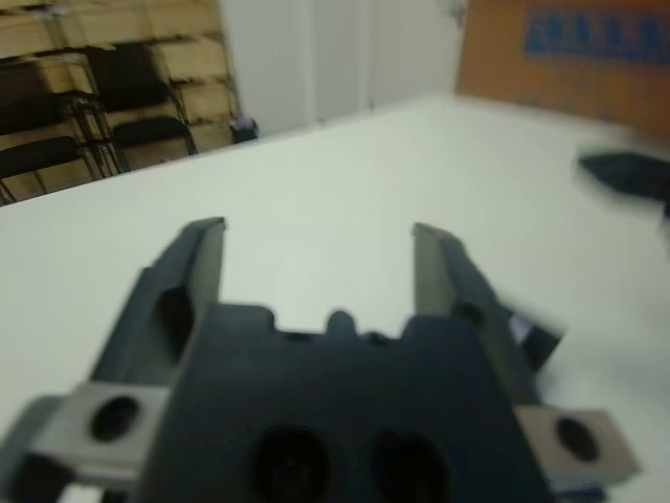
Distance of point (x=472, y=169) from the lens? Report lengths in centimetres. No need to be exact. Say it as you would aloud.
fifty-three centimetres

So how far away from us is point (x=39, y=246) in this picture? Report lengths in centimetres. No need to be exact. Say it as you would aloud.
thirty-eight centimetres

Tell me how far into the scene point (x=260, y=96) sits, measured from the camera. Report lengths in centimetres. No need to be exact. Say it as you would aloud.
two hundred fifty-five centimetres

What is the true 3D distance from point (x=51, y=336) to point (x=182, y=61)? Report lengths in centimetres. No need to be exact. Say it as you would aloud.
two hundred fifty-seven centimetres

If I'm looking through this camera, how far away is point (x=328, y=82)? Report lengths in centimetres. No need to be exact. Say it as you would aloud.
two hundred sixty-one centimetres

Straight-line distance, point (x=109, y=95) to point (x=260, y=96)? Report lengths in centimetres. No need to be exact. Say it as you would aloud.
one hundred eight centimetres

Estimate the distance from the camera to point (x=109, y=95). Report lengths in centimetres. No need to be exact. Say it as you would aloud.
two hundred two centimetres

Where along the depth axis is point (x=182, y=61), counting from the camera? Report lengths in centimetres. No need to be exact. Say it as you would aloud.
two hundred twenty-four centimetres

